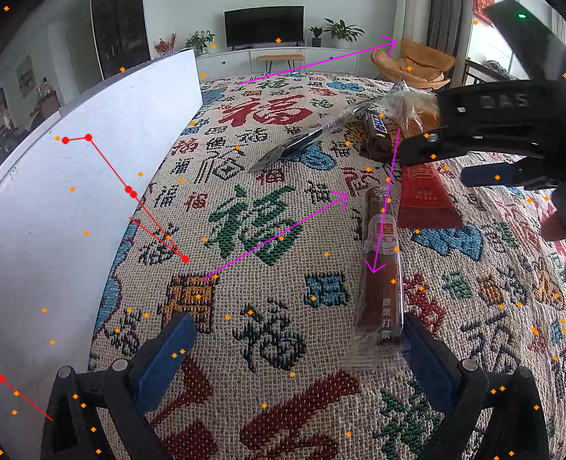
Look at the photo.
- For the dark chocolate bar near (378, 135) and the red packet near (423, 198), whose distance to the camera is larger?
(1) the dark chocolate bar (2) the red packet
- (1)
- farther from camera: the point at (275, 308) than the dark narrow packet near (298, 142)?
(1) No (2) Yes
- (1)
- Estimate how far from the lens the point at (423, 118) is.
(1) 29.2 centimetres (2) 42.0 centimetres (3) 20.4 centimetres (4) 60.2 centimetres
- (3)
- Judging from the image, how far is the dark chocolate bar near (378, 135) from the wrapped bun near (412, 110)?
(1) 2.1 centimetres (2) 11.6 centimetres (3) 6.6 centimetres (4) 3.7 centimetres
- (3)
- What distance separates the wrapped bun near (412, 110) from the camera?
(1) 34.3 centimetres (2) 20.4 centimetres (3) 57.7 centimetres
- (2)
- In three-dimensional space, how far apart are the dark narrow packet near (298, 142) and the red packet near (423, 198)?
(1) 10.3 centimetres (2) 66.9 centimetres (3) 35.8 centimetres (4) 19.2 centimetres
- (1)
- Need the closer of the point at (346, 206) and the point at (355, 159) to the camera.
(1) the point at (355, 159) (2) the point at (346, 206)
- (2)
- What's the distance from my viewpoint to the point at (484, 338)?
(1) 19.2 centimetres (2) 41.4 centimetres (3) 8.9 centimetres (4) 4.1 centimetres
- (3)
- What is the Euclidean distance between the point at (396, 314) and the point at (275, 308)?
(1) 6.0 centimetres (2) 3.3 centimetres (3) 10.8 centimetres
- (1)
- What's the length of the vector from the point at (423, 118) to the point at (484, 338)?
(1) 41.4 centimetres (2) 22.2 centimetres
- (2)
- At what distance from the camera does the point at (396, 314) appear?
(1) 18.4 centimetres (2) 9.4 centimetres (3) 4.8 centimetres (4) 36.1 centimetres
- (2)
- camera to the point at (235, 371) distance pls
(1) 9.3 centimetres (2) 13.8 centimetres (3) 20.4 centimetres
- (1)
